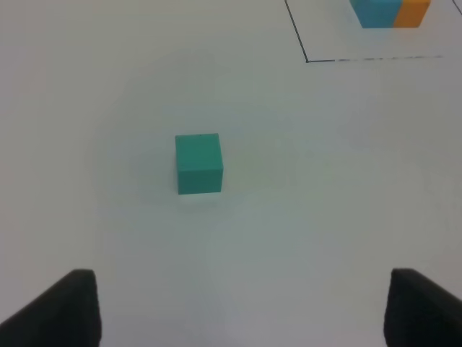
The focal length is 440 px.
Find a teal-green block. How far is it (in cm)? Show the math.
Position in the image: (198, 164)
Endpoints: (198, 135), (201, 193)
Size in pixels = sqrt((201 - 198)^2 + (193 - 135)^2) = 58 px
Actual size ≈ 5.3 cm
Distance = focal length * actual size / size in pixels = 440 * 5.3 / 58 = 40.2 cm
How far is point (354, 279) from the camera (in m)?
0.368
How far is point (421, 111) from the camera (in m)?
0.492
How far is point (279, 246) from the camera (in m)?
0.380
